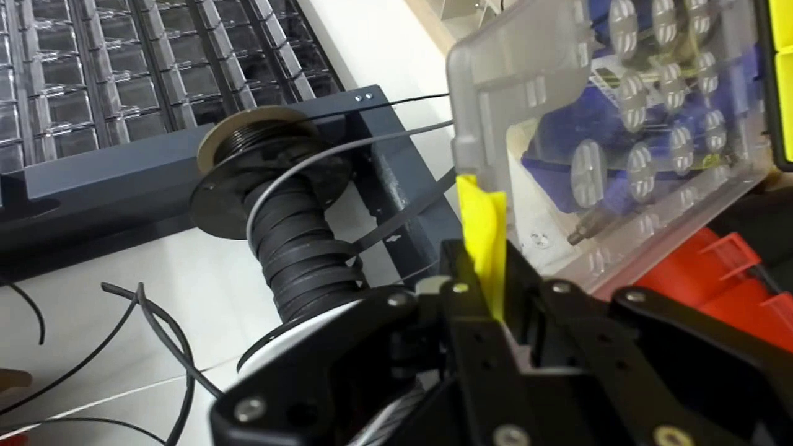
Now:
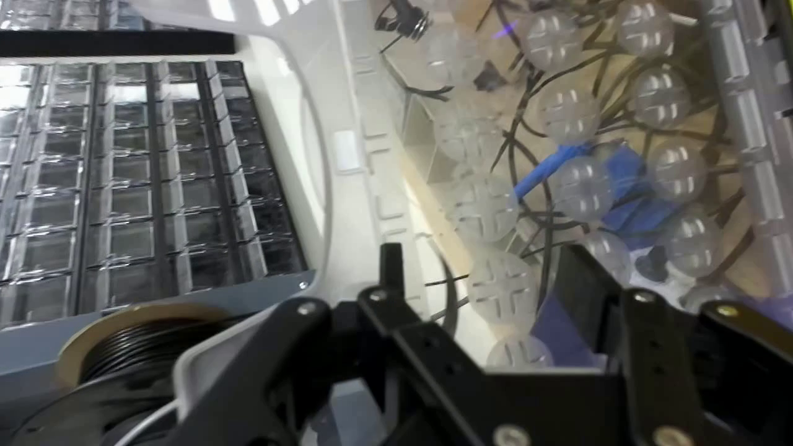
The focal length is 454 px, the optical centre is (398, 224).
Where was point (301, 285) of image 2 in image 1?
[356, 98]
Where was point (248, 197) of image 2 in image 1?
[286, 39]
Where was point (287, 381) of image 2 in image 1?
on the gripper
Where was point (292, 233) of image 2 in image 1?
[329, 69]
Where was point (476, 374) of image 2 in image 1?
on the gripper
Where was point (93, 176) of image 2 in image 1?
[146, 29]
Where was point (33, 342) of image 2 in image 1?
[173, 145]
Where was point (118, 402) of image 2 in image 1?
[256, 170]
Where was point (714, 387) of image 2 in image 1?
on the gripper
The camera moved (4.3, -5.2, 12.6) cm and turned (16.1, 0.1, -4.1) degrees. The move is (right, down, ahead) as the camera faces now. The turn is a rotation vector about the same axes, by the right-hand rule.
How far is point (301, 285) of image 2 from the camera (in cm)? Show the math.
In image 1: (356, 98)
Lens distortion: small
With the camera's turn undone = (356, 98) rotated by (-16.1, -0.1, 4.1) degrees = (361, 226)
Parallax in x = 361 - 301 = 60 px
Pixels from centre = 361 - 398 = -37 px
Depth = (focal length × move right - pixels from centre × move ahead) / parallax = (454 × 4.3 - (-37) × 12.6) / 60 = (1952.2 - (-466.2)) / 60 = 2418.4 / 60 = 40.3 cm
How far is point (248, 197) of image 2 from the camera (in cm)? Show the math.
In image 1: (286, 39)
Lens distortion: small
With the camera's turn undone = (286, 39) rotated by (-16.1, -0.1, 4.1) degrees = (301, 169)
Parallax in x = 301 - 248 = 53 px
Pixels from centre = 301 - 398 = -97 px
Depth = (focal length × move right - pixels from centre × move ahead) / parallax = (454 × 4.3 - (-97) × 12.6) / 53 = (1952.2 - (-1222.2)) / 53 = 3174.4 / 53 = 59.9 cm
